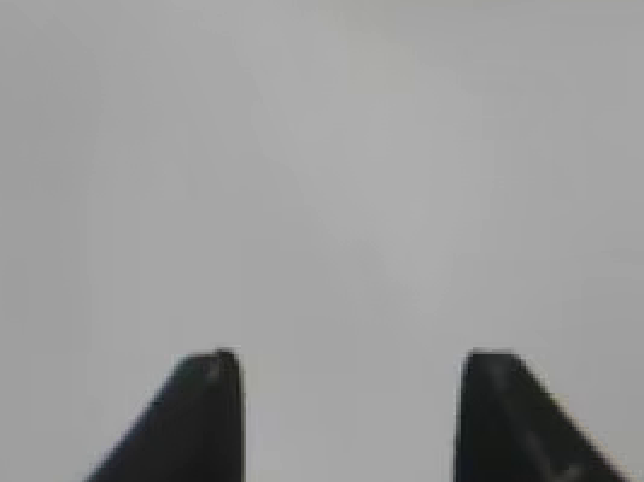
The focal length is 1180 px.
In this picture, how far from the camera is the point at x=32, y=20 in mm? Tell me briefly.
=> About 394 mm from the camera.
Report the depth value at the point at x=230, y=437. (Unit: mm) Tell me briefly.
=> I'd say 106 mm.
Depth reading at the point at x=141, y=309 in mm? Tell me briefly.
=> Somewhere near 327 mm.
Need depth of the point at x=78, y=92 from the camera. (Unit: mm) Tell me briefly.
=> Estimated at 374 mm.
